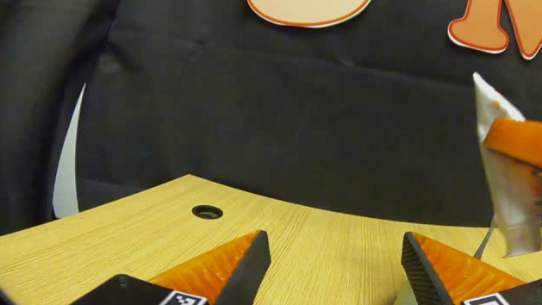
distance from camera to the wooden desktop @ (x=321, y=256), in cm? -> Approximately 40.0 centimetres
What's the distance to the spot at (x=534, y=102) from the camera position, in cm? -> Approximately 34.0 centimetres
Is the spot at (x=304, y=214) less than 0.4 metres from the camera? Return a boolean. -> False
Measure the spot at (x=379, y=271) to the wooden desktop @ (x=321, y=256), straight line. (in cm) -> Approximately 9.2 centimetres
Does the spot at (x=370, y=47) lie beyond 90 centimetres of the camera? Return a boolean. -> False
